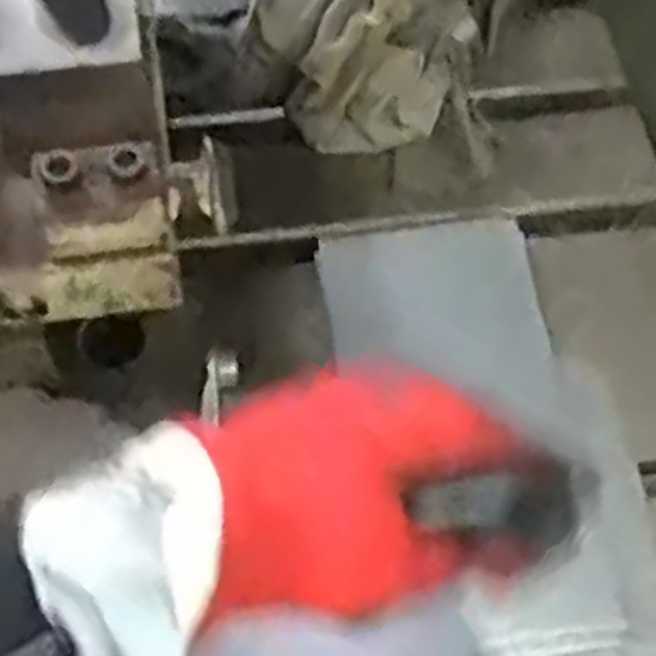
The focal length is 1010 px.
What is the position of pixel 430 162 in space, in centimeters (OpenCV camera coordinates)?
(7.0, -11.3, 69.0)

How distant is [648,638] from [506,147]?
328 mm

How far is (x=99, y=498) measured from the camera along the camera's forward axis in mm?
300

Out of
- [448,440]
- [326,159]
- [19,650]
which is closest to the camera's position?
[19,650]

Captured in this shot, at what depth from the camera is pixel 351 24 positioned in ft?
2.121

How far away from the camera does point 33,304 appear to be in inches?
20.14

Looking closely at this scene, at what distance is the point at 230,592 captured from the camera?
0.289m

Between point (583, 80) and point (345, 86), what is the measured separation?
0.190 meters

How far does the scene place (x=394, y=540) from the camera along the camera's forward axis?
0.999 feet

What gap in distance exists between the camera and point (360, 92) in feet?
2.192

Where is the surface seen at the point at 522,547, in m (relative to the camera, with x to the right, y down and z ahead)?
(0.062, 0.070, 0.319)

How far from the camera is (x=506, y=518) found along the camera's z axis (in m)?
0.318

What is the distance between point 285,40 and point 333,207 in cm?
11.5

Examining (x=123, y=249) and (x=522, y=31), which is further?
(x=522, y=31)

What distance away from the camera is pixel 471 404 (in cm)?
31.7

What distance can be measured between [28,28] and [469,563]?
1.214 feet

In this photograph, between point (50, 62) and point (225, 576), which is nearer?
point (225, 576)

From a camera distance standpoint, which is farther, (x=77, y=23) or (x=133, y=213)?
(x=77, y=23)

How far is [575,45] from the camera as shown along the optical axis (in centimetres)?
74.2

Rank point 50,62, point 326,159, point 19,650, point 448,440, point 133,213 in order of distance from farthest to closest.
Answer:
point 326,159 → point 50,62 → point 133,213 → point 448,440 → point 19,650

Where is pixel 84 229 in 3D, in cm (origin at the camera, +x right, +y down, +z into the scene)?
(-11.1, -4.5, 46.3)

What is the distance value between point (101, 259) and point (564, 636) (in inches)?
11.94

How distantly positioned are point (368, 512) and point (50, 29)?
34.6cm
